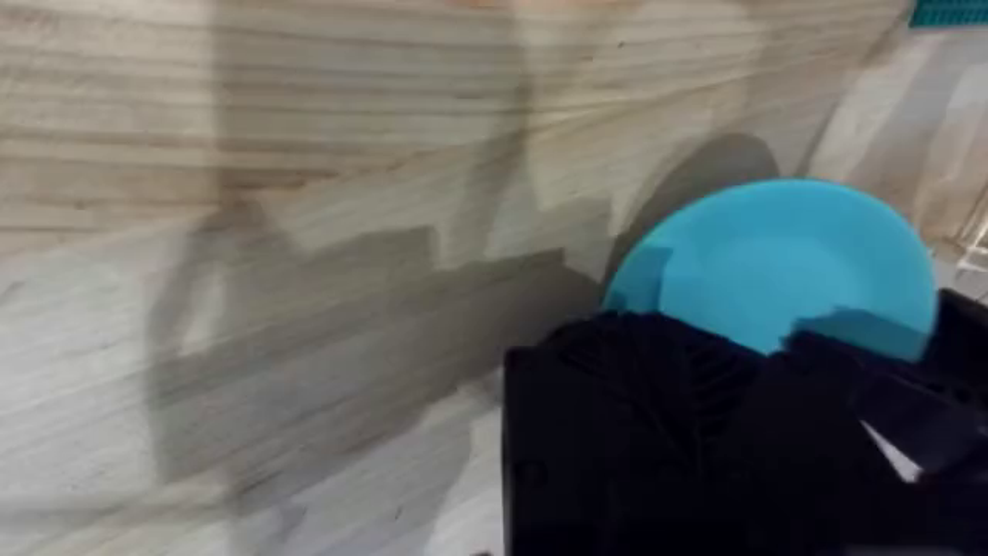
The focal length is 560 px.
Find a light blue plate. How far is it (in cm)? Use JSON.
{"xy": [788, 255], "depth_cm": 17.9}
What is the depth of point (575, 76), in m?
0.156
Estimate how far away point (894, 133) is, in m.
0.268
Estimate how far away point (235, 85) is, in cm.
11.2
